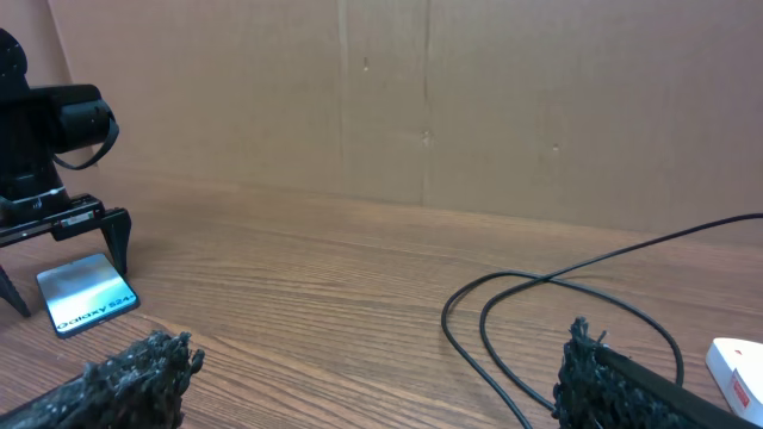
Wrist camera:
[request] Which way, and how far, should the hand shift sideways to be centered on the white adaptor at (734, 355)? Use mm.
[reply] It's 283 millimeters to the right.
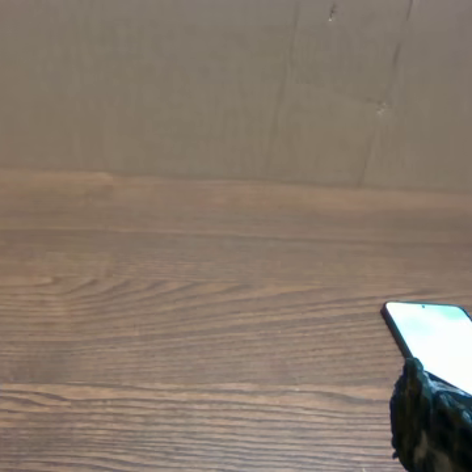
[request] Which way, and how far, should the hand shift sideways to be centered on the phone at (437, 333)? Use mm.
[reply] It's 203 millimeters to the right.
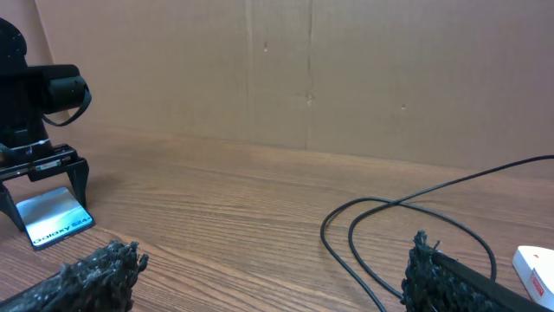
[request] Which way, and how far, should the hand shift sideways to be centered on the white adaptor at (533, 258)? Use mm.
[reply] It's 283 millimeters to the right.
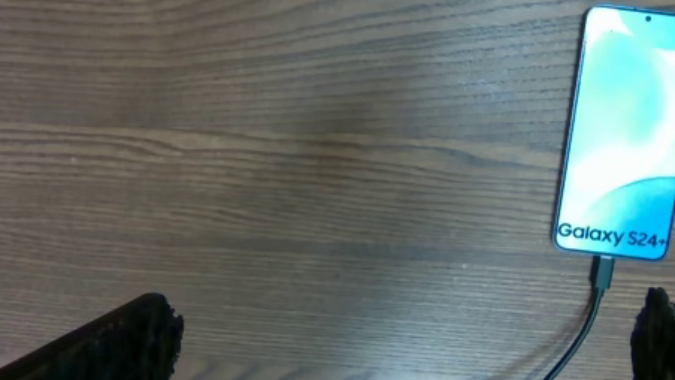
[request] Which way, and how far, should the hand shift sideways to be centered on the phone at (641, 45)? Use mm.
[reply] It's 144 millimeters to the right.
